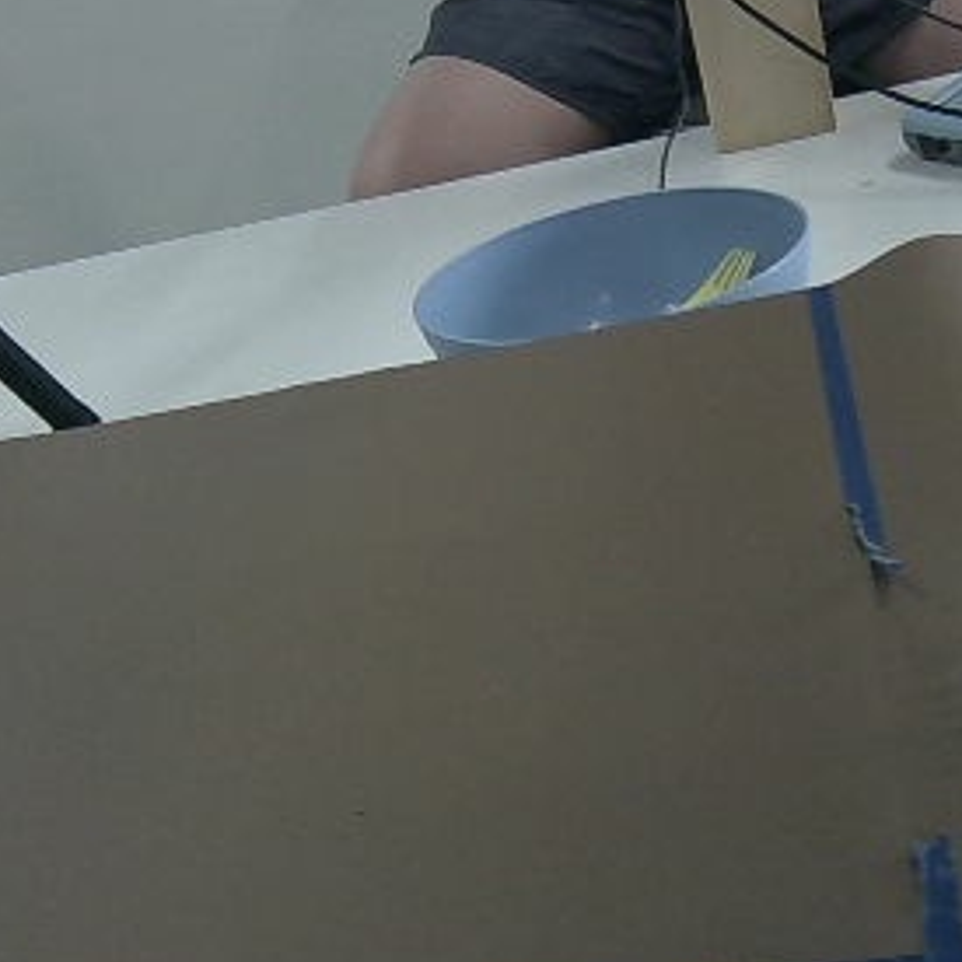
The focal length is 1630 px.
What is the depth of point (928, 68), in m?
1.37
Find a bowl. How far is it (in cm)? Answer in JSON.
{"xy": [624, 260], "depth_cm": 86.7}
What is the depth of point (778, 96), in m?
1.23
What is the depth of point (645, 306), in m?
0.85
